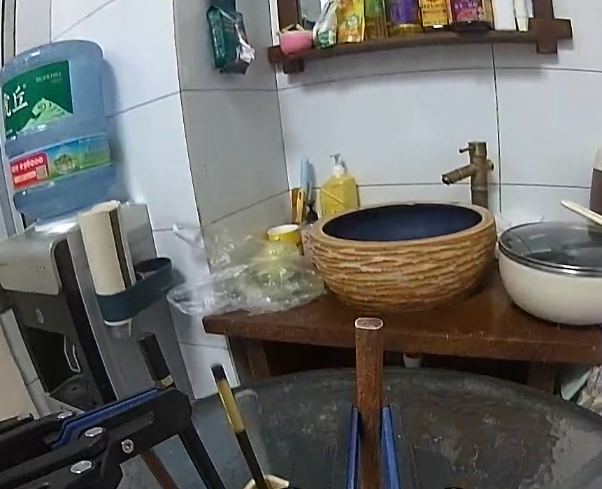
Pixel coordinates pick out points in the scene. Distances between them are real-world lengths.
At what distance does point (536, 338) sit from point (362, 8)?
837mm

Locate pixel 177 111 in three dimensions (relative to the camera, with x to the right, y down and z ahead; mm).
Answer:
(-269, -287, 870)

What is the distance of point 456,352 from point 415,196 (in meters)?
0.538

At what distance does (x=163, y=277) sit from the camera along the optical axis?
907 mm

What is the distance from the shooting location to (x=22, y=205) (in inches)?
33.08

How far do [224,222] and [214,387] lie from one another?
428 millimetres

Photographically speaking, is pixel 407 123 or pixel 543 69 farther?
pixel 407 123

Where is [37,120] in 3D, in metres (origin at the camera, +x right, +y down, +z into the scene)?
(-0.559, -0.275, 0.758)

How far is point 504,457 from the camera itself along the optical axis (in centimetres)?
39.3

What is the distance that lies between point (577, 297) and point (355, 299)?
0.402 meters

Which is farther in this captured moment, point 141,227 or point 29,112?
point 141,227

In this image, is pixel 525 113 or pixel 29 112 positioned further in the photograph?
pixel 525 113

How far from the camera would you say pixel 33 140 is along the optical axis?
769 mm

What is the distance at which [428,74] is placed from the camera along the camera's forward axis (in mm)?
1001

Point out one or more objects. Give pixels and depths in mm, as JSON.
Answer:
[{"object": "brown wooden chopstick", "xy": [369, 385], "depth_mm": 119}]

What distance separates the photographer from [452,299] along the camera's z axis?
76.6 cm

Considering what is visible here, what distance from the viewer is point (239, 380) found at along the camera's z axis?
1.022 meters

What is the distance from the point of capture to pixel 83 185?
860 millimetres
